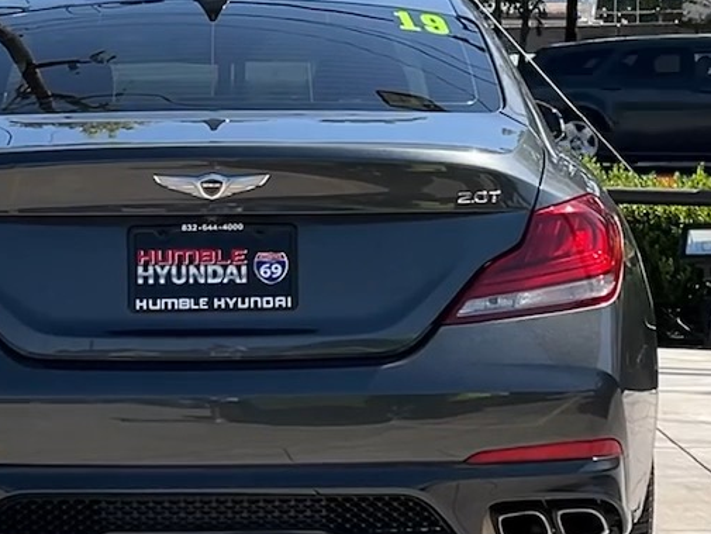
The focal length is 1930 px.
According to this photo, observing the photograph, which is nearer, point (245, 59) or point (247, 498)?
point (247, 498)

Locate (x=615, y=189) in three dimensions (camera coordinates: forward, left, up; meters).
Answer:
(8.86, -1.18, 0.35)

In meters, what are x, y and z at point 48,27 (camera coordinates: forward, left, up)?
(5.03, 0.81, 0.63)

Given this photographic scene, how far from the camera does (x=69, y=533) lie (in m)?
4.07

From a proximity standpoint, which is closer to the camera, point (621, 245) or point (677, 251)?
point (621, 245)

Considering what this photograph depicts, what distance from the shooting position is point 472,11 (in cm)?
537

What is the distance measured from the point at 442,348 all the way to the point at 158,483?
2.13ft

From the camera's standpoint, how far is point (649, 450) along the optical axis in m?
4.44

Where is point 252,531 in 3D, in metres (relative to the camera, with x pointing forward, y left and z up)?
(4.06, 0.22, -0.56)

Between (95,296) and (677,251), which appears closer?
(95,296)

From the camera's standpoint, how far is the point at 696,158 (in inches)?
802

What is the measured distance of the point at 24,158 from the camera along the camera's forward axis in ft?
13.1

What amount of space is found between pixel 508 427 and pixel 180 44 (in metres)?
1.46

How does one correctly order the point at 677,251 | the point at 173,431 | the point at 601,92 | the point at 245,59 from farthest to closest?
the point at 601,92
the point at 677,251
the point at 245,59
the point at 173,431

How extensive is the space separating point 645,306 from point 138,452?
4.17 ft

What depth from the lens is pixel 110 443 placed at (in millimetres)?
3925

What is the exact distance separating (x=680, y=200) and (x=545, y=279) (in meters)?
4.84

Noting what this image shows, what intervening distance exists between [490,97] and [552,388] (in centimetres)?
101

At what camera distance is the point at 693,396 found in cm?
772

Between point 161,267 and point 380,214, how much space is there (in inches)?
18.6

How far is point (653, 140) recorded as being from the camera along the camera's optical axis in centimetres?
2037

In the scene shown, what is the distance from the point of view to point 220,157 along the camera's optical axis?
4008 mm

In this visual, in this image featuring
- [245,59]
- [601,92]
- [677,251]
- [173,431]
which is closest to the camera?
[173,431]
